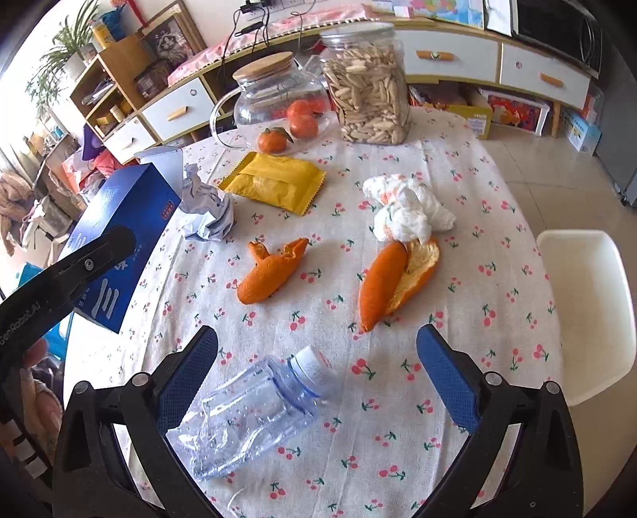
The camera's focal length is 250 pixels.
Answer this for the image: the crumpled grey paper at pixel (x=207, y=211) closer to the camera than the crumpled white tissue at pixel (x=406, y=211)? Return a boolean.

False

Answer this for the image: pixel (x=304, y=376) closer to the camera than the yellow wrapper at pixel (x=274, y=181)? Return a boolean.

True

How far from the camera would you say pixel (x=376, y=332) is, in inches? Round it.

7 inches

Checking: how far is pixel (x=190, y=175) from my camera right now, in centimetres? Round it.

22 centimetres

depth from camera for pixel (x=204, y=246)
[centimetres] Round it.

27 centimetres

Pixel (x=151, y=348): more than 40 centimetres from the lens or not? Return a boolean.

False

